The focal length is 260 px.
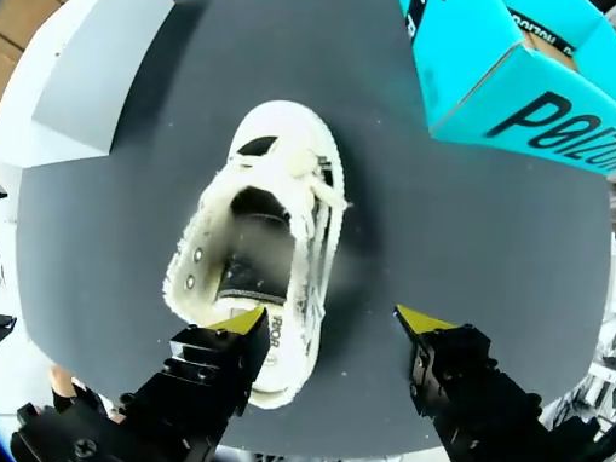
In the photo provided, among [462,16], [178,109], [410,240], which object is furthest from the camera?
[178,109]

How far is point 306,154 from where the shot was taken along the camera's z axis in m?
0.163

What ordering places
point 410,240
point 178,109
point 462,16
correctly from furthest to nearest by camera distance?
point 178,109
point 410,240
point 462,16

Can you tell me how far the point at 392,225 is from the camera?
0.225 m

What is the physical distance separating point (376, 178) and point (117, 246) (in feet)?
0.992

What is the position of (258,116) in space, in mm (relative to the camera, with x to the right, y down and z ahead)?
(-41, -90, 188)

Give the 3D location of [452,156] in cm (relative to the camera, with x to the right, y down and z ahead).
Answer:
(14.5, -7.5, 22.3)

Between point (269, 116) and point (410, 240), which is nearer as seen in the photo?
point (269, 116)

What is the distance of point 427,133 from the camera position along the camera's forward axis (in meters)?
0.226

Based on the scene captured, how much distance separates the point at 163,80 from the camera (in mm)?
253

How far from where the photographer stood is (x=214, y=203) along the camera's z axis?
153mm

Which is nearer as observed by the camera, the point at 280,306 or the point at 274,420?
the point at 280,306

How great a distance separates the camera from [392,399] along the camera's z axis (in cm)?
21.8

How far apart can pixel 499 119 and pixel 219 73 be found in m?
0.295

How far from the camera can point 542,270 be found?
209mm

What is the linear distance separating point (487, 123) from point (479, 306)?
182 millimetres

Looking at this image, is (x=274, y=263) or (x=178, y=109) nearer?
(x=274, y=263)

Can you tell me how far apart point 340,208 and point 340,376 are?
16.6 centimetres

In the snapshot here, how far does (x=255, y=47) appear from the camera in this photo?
24.4 cm

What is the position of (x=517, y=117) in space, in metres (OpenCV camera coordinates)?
(0.173, -0.094, 0.145)

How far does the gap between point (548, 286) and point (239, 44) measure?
0.491 meters

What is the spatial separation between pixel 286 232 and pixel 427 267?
142 mm

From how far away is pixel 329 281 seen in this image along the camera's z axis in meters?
0.228
